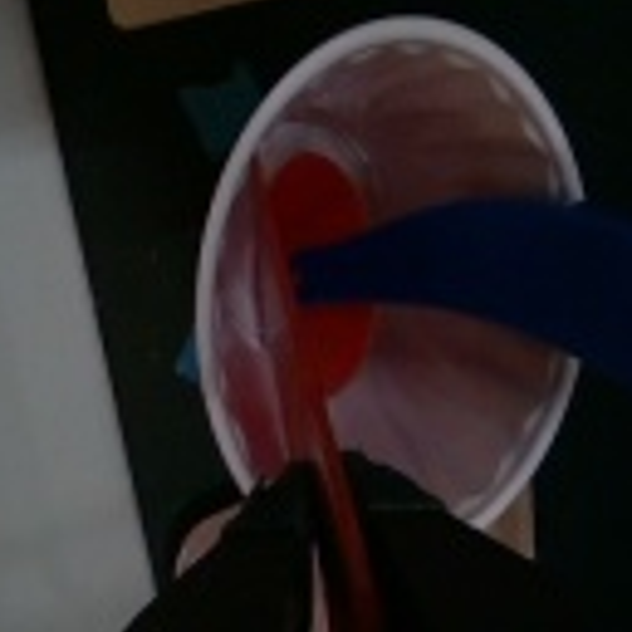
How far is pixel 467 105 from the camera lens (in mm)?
219

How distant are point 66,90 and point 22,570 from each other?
0.136 meters

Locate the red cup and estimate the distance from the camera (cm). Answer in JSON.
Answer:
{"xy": [399, 193], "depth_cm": 26.1}

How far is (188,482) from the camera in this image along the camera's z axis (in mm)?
301

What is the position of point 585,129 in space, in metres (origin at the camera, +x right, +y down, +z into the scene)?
(0.112, -0.057, 0.327)

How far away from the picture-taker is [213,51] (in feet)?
0.918

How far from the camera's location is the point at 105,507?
0.293 meters

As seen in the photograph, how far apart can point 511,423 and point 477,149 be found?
0.197ft

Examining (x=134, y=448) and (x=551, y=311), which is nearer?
(x=551, y=311)

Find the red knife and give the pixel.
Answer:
[316,340]

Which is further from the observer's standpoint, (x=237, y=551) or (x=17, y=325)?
(x=17, y=325)

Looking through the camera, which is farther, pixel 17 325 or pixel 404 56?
pixel 17 325

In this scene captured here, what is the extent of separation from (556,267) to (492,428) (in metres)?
0.044

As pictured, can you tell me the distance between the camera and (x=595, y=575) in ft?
1.206

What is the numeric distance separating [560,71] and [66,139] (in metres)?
0.195

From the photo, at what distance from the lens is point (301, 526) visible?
0.359ft

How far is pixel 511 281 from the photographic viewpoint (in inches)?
8.04

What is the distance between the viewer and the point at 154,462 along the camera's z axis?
0.296m

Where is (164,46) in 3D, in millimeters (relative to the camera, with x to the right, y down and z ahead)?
(-54, -71, 275)

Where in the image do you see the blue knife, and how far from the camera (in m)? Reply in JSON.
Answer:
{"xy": [619, 330], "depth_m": 0.185}
